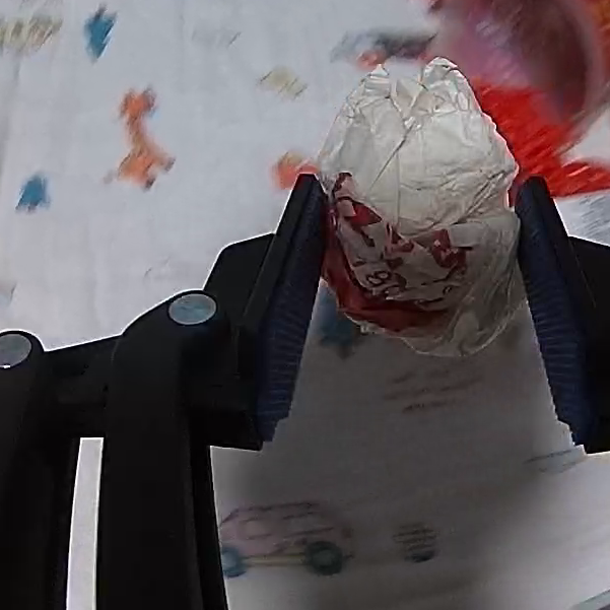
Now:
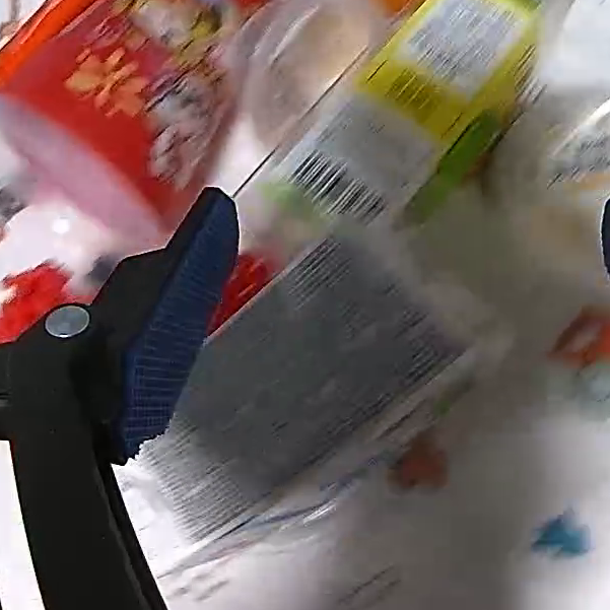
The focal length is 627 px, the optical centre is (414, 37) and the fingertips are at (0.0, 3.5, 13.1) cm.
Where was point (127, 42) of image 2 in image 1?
out of view
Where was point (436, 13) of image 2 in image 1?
out of view
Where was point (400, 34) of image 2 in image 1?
out of view
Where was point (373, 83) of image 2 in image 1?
out of view
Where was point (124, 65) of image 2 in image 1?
out of view
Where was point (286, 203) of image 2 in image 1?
out of view
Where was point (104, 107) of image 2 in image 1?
[604, 34]
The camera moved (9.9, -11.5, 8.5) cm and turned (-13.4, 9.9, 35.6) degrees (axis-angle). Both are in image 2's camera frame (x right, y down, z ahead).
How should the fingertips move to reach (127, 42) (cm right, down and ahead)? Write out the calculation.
Same point in image 1: out of view, so can't triangulate
Depth by eye ~ 18.7 cm
Right of the camera ~ -9.3 cm
Down from the camera ~ 0.2 cm
Offset = (right, down, depth) - fingertips = (-9.3, 0.2, 18.7) - (0.0, 3.5, 13.1) = (-9.3, -3.3, 5.6) cm
Is that point where the fingertips would close? no
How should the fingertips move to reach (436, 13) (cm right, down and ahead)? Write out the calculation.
Same point in image 1: out of view, so can't triangulate
Depth by eye ~ 20.3 cm
Right of the camera = (x - centre x) * depth / focal length = (436 - 414) * 20.3 / 627 = 0.7 cm
Down from the camera = (y - centre y) * depth / focal length = (13 - 37) * 20.3 / 627 = -0.8 cm
Offset = (right, down, depth) - fingertips = (0.7, -0.8, 20.3) - (0.0, 3.5, 13.1) = (0.7, -4.3, 7.2) cm
Is that point where the fingertips would close? no
